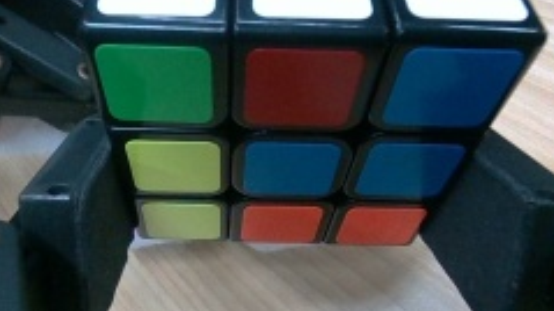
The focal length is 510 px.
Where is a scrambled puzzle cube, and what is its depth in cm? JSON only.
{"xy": [293, 63], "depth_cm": 6.0}
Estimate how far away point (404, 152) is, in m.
0.073
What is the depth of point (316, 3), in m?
0.059
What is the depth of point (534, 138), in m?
0.241
